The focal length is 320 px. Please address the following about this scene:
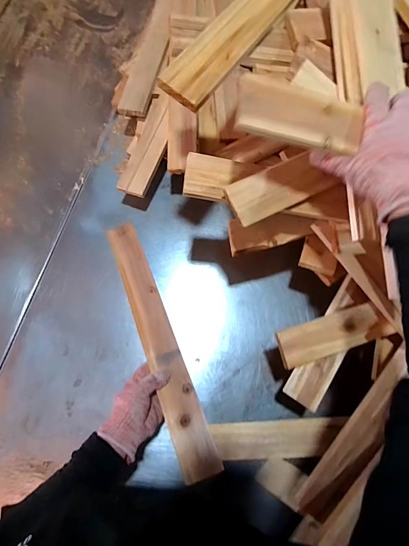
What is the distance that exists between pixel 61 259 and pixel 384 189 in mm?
599

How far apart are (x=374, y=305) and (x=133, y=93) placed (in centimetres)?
64.1

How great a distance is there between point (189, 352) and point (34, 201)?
1.601 ft

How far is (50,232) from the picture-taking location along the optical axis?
0.69m

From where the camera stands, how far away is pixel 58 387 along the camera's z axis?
23.40 inches

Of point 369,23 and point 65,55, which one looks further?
point 65,55

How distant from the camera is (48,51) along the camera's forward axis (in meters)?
0.86

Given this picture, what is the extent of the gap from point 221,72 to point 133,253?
356mm

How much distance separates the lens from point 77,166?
2.446 ft

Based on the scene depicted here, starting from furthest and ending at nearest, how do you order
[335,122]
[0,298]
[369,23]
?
[0,298], [369,23], [335,122]

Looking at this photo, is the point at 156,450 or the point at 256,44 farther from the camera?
the point at 156,450

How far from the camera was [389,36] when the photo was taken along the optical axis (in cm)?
41.6

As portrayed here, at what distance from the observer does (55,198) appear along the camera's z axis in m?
0.72

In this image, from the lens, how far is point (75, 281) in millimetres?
644

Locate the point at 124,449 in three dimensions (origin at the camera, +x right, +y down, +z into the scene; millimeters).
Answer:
(-114, 251, 444)

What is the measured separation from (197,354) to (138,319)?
0.14 meters

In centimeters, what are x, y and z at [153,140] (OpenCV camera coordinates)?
(-10.9, -28.1, 67.6)

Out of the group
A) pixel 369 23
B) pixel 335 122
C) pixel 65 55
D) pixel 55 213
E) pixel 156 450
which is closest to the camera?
pixel 335 122

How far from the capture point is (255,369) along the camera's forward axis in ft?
2.02

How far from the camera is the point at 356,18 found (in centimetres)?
41.4

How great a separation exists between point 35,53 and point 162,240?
0.66 meters

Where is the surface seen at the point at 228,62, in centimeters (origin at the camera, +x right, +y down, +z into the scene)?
(3.1, -27.1, 41.4)
